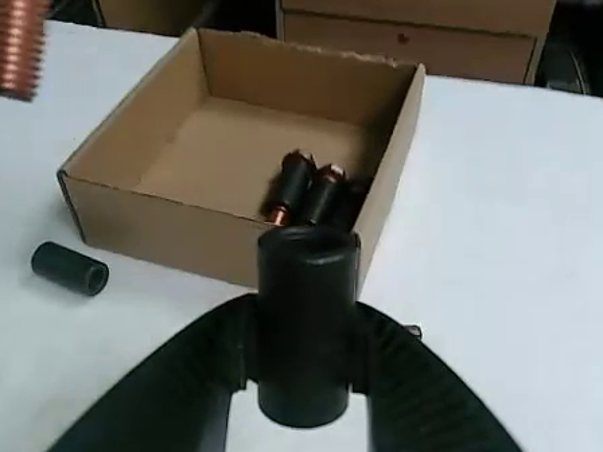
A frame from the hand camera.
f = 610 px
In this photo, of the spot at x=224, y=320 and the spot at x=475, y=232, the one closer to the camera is the spot at x=224, y=320.
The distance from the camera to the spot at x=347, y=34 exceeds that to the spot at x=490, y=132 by 93 centimetres.
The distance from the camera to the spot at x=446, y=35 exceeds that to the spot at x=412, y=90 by 91 centimetres.
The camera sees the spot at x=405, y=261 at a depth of 31 centimetres.
